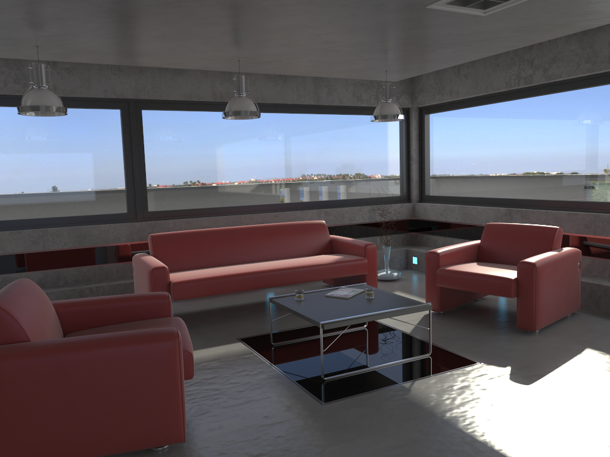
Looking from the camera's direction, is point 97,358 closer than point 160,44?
Yes

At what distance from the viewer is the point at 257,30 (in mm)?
4180

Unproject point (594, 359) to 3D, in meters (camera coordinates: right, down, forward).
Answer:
(2.24, 1.01, 4.09)

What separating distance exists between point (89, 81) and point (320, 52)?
2837 millimetres

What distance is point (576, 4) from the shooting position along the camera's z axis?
12.3 feet

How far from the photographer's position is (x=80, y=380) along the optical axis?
2.73 m

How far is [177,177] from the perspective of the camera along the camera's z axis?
6.79m

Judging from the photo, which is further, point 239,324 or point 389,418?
point 239,324

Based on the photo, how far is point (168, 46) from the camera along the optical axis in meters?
4.58

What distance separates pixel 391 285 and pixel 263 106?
2964mm

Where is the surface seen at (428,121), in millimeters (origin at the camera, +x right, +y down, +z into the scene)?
(1921, -1662, 8210)

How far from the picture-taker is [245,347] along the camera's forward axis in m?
4.62

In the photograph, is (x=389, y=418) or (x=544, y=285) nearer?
(x=389, y=418)

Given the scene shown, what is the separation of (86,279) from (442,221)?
194 inches

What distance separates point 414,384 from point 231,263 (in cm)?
296

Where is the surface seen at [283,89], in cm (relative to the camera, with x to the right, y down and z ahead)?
(-29, -190, 721)

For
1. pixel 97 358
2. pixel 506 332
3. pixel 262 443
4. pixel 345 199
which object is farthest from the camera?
pixel 345 199

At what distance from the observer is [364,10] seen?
3738 millimetres

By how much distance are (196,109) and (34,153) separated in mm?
1975

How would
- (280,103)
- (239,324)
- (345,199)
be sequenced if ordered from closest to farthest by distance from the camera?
(239,324) → (280,103) → (345,199)

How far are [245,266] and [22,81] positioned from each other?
318cm

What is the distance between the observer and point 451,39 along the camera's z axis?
4.68 meters

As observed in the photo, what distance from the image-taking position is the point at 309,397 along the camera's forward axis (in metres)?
3.57
